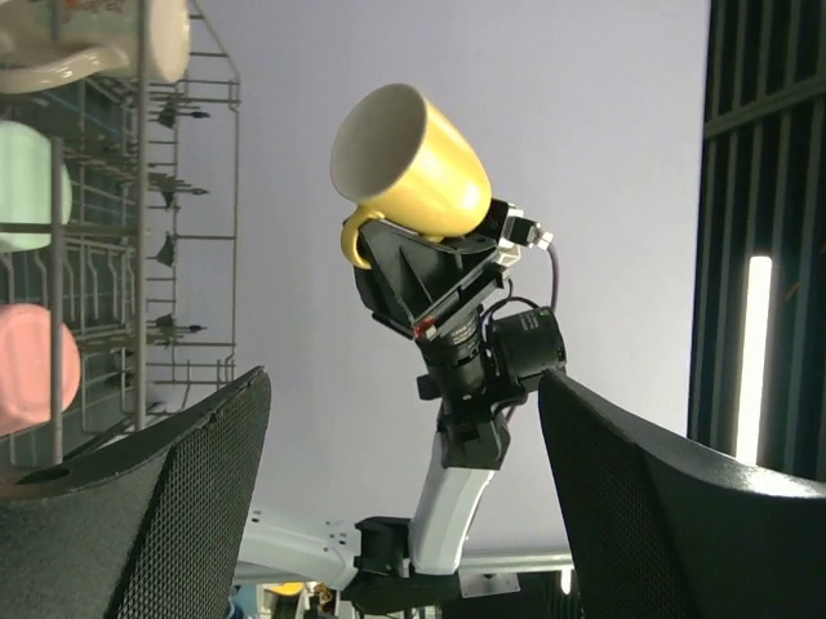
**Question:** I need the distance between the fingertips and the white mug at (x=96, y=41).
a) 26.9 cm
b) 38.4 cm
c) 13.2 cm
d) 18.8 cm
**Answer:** b

